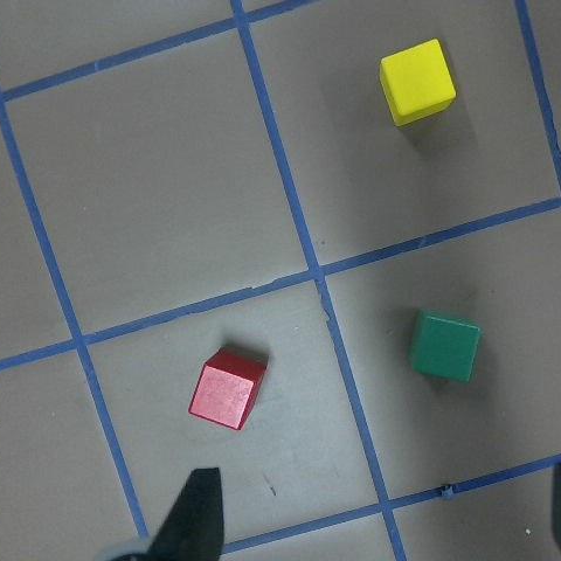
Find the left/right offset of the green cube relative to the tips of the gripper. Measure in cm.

Right: 7.4 cm

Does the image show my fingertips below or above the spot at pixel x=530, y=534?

Above

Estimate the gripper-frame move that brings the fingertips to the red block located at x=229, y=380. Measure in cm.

Left: 11.0 cm, down: 6.1 cm, forward: 30.0 cm

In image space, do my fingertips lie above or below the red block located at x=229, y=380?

Below

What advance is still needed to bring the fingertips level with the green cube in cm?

About 29.7 cm

